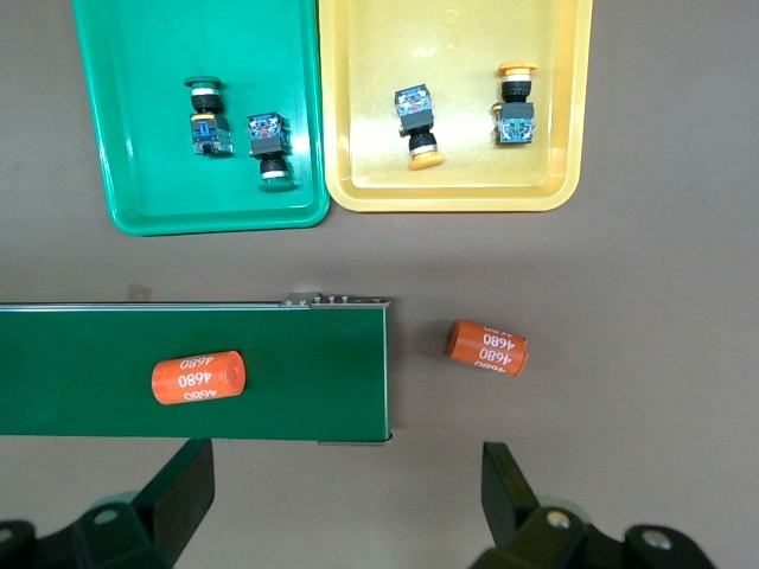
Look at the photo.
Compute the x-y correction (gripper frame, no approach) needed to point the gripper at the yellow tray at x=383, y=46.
It's 1.5 cm to the right and 27.5 cm up.
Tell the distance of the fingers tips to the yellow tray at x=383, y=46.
Distance is 44.8 cm.
